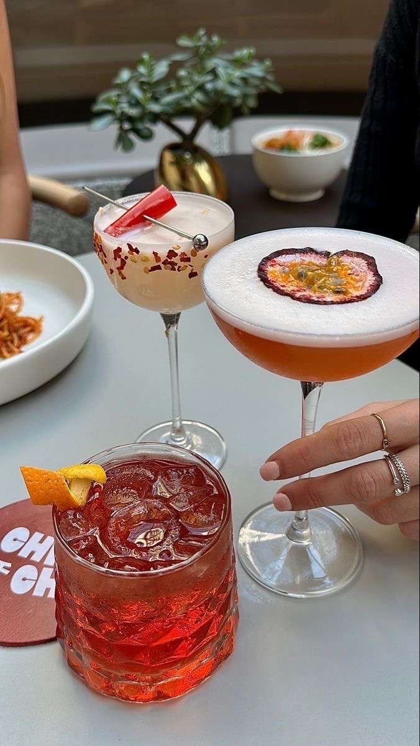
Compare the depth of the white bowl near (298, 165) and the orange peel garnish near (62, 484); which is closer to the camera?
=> That's the orange peel garnish.
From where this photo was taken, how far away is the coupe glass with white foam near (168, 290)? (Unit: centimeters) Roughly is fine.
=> Maybe 66cm.
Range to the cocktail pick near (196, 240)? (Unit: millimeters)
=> I'd estimate 629mm.
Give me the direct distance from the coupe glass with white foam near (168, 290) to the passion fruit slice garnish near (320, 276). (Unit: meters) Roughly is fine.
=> Around 0.13m, point to point.
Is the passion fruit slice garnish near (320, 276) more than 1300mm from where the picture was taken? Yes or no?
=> no
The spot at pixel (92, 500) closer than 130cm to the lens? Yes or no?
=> yes
